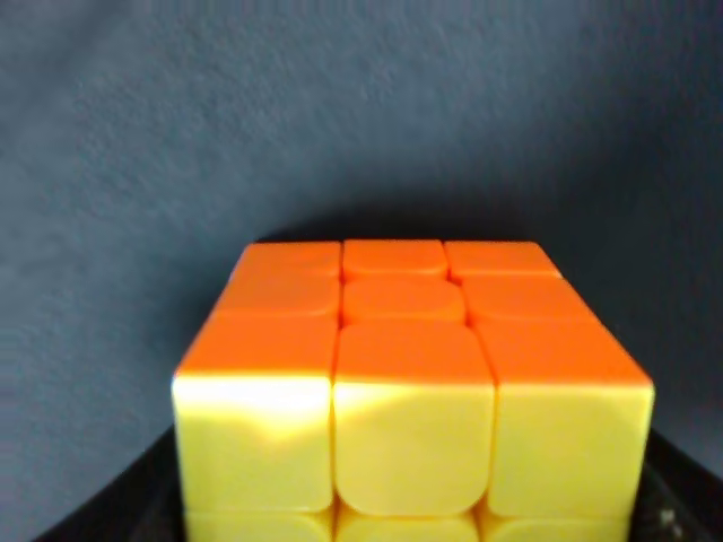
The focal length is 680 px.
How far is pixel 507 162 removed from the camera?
125 mm

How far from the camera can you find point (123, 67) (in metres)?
0.123

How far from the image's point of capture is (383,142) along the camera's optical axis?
0.124 metres

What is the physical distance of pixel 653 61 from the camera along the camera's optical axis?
11.9 centimetres

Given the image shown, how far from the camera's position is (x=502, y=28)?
11.9 centimetres

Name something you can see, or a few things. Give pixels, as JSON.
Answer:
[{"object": "cube", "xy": [412, 385]}]

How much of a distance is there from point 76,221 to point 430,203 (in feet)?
0.219

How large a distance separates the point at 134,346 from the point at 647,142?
103mm

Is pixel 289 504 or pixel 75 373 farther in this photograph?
pixel 75 373

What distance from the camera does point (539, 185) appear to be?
0.125 m

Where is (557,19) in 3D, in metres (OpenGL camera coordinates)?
(0.032, 0.044, -0.118)

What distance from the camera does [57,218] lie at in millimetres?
130

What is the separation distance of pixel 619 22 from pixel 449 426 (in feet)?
0.259

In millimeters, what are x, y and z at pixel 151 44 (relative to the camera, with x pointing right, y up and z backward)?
(-38, 41, -122)

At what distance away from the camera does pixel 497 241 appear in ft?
0.422

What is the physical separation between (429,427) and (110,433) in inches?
3.34

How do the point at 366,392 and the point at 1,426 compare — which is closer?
the point at 366,392
